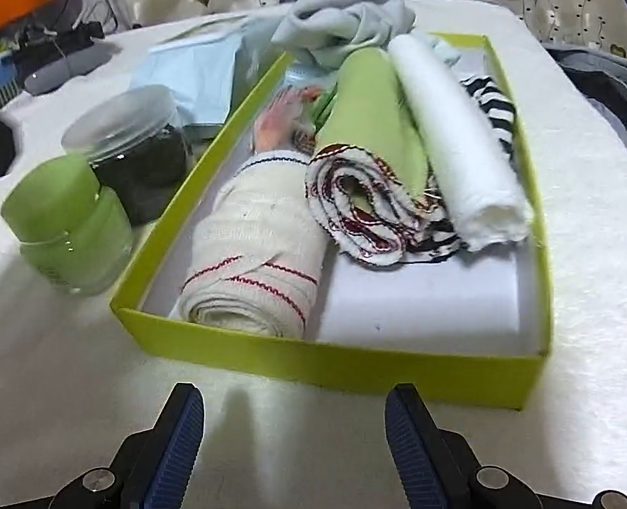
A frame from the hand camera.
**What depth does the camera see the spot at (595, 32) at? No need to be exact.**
Looks like 645 millimetres.

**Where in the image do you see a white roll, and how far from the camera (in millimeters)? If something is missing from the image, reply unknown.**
(457, 150), 143 millimetres

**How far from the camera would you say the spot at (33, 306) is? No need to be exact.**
205 millimetres from the camera.

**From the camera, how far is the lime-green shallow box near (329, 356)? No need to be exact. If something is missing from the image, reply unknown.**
Roughly 129 millimetres.

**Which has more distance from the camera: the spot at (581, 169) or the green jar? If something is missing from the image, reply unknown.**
The spot at (581, 169), it's more distant.

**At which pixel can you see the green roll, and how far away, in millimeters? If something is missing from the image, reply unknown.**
(368, 122), 150 millimetres

